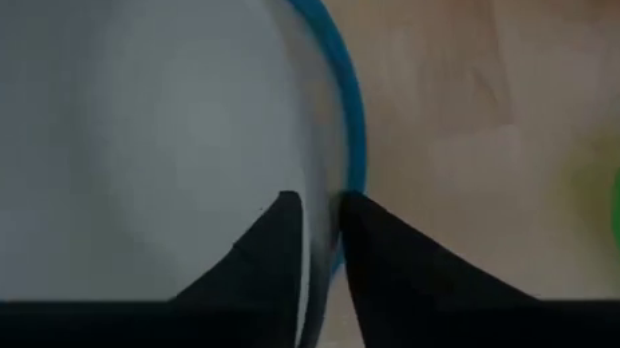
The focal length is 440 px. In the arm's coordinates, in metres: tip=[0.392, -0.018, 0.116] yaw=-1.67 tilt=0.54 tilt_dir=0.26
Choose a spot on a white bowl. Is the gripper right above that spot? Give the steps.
White bowl: pixel (111, 103)
Spot straight below the gripper: (326, 209)
Gap right in the image ≈ -0.087 m
Gap up in the image ≈ 0.040 m
Image right, in the arm's axes = (cos(yaw), sin(yaw)) = (cos(-1.67), sin(-1.67)) = (-0.099, -0.995)
Image up, in the arm's axes = (-sin(yaw), cos(yaw)) = (0.995, -0.099)
Move = gap right × image right + gap up × image up = -0.087 × (-0.099, -0.995) + 0.040 × (0.995, -0.099) = (0.048, 0.083) m
New position = tip + move = (0.392, -0.018) + (0.048, 0.083) = (0.440, 0.065) m
Length of the move = √(0.048² + 0.083²) = 0.096 m
Lined up (within 0.02 m)? 0.096 ≥ 0.02, so no
